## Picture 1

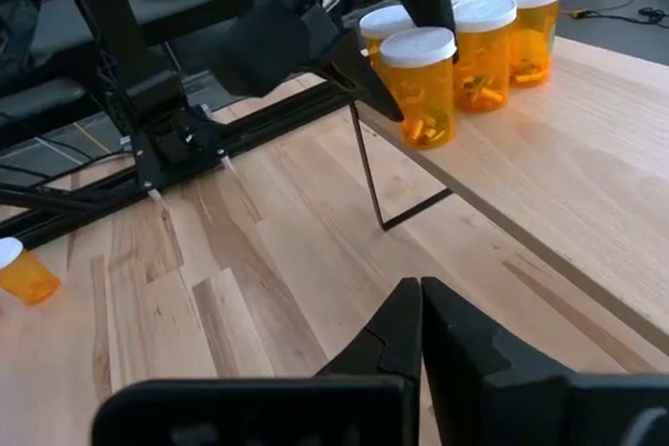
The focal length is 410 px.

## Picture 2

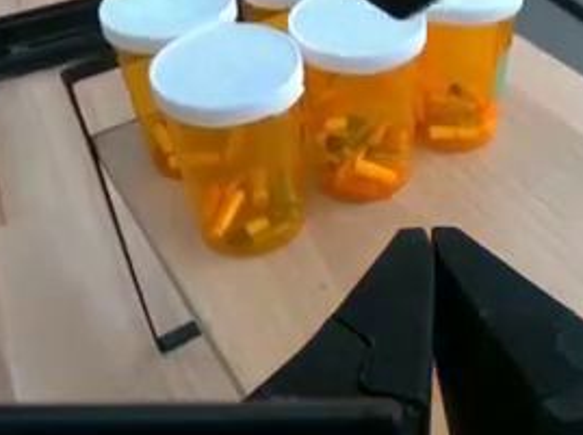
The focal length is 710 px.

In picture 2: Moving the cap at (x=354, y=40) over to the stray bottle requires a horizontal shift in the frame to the left.
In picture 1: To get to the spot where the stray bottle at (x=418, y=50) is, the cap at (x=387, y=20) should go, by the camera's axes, 1.7 cm to the right, 3.7 cm down and 4.1 cm back.
